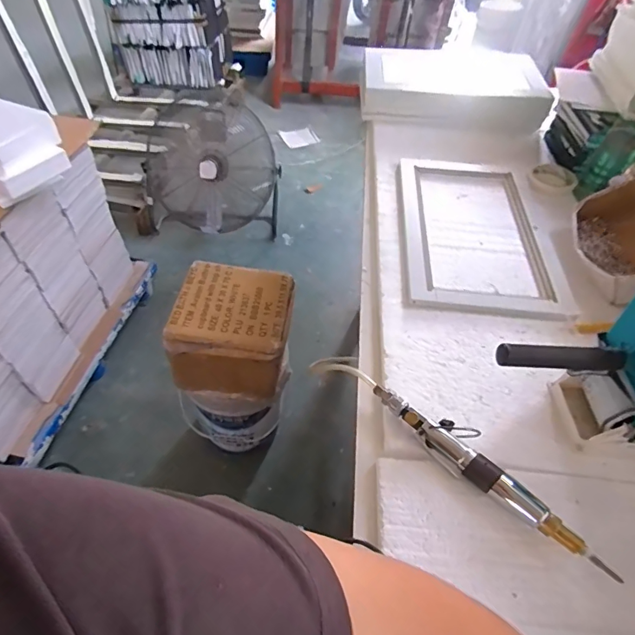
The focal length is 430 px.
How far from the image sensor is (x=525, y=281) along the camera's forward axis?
2.562ft

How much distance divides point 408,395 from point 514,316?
251mm

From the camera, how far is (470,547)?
0.464m

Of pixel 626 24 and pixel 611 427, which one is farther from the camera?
pixel 626 24

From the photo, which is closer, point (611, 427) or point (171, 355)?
point (611, 427)

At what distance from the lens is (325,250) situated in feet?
7.272

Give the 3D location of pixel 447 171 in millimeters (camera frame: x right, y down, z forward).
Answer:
(279, -310, 1015)

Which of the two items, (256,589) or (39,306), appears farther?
(39,306)

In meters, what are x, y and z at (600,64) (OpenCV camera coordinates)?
(0.613, -0.545, 1.078)

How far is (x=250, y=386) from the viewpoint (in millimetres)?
1033

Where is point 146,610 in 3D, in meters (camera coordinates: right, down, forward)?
(-0.052, 0.089, 0.116)

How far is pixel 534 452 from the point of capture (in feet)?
1.805

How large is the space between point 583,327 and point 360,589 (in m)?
0.647

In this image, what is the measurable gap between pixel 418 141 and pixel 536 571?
1.050m

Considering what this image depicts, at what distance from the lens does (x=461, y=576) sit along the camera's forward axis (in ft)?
1.448

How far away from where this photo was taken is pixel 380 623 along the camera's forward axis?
0.663 feet

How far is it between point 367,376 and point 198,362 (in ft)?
1.635

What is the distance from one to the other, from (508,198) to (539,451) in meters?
0.586

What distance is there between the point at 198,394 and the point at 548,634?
0.856m

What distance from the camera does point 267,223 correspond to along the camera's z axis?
221.3 cm

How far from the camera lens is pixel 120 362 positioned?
1809mm

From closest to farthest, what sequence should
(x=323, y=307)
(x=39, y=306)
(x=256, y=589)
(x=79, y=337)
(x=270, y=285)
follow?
(x=256, y=589) < (x=270, y=285) < (x=39, y=306) < (x=79, y=337) < (x=323, y=307)

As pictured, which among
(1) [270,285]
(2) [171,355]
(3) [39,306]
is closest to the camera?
(2) [171,355]
